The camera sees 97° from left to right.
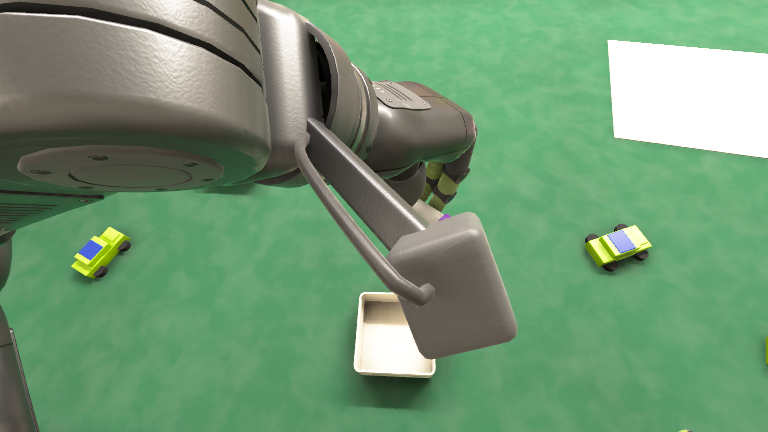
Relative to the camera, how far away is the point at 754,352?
0.523 meters

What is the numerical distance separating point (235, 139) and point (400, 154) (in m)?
0.099

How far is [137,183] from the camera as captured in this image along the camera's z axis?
9.4 centimetres

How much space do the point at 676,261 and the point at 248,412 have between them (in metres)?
0.757

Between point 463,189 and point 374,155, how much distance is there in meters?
0.569

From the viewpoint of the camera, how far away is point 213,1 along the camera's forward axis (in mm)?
77

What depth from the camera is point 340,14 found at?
1.041 m

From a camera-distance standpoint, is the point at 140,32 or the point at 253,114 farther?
the point at 253,114

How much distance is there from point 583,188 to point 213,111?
2.462ft

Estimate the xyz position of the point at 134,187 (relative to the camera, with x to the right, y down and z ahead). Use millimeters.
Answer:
(-72, -8, 99)

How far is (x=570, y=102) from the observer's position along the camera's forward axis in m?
0.799

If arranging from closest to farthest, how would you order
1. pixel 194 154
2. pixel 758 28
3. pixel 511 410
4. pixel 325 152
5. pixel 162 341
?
pixel 194 154 → pixel 325 152 → pixel 511 410 → pixel 162 341 → pixel 758 28

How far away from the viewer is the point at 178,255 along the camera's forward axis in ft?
2.214

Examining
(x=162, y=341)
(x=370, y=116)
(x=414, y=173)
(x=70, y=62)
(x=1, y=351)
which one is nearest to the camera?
(x=70, y=62)

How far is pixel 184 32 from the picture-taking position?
0.232ft

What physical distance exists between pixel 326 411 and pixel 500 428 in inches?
10.17

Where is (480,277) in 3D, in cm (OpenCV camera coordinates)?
(1.9, 1.2, 6.8)

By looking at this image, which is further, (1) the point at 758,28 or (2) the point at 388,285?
(1) the point at 758,28

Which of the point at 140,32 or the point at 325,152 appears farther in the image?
the point at 325,152

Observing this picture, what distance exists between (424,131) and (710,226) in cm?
73.2

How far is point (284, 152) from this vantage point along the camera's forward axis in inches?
4.57

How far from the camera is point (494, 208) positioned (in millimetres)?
677

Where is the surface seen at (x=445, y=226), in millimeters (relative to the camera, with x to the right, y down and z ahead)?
(14, 2, 78)
